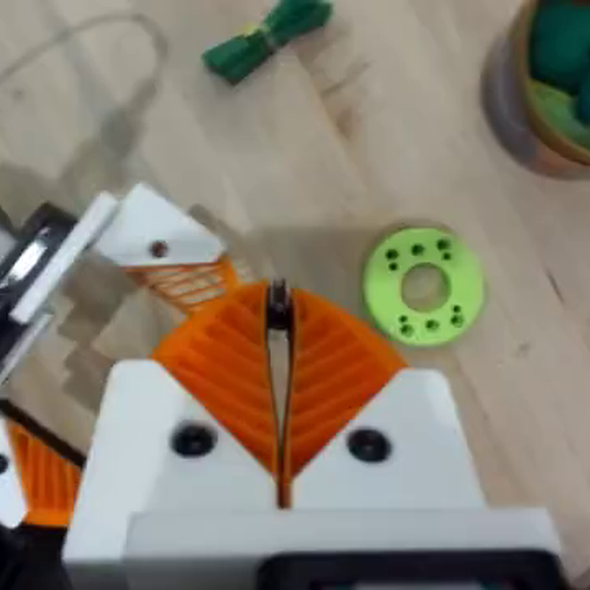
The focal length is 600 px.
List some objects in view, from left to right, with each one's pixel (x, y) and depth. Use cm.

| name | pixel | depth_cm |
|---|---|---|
| dark green object | [236, 58] | 42.7 |
| lime green plastic ring | [403, 249] | 44.1 |

